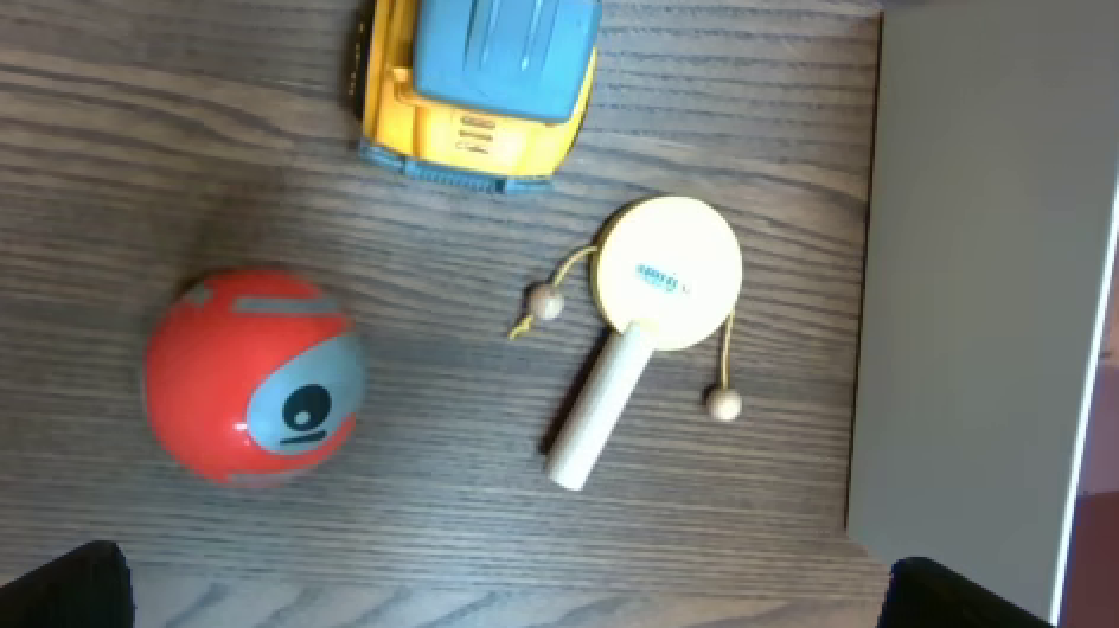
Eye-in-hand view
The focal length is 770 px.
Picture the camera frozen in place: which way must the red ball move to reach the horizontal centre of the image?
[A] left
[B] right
B
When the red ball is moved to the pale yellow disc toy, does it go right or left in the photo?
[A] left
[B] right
B
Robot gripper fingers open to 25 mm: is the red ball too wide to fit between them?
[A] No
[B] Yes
B
